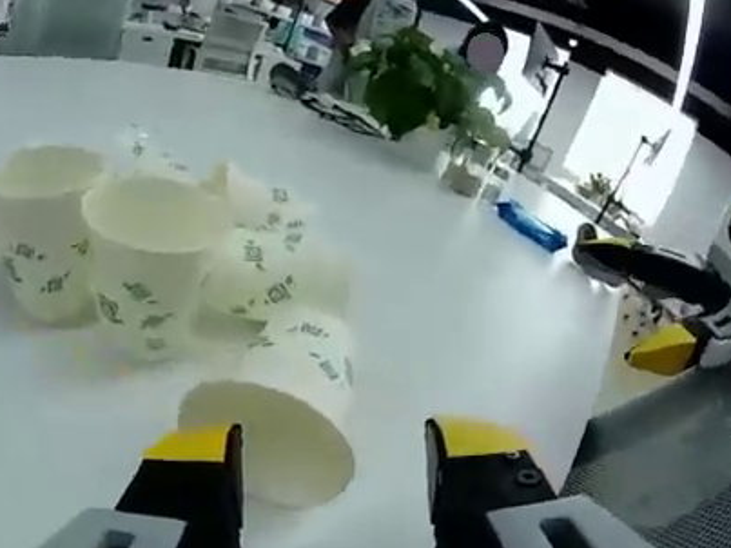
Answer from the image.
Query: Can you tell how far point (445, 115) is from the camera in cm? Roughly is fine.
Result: 75
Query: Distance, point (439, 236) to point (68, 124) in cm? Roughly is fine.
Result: 54
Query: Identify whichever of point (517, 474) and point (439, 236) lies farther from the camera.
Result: point (439, 236)
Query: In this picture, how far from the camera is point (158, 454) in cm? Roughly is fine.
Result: 8
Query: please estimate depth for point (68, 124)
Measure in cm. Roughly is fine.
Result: 36
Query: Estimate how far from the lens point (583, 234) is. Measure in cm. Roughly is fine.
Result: 76
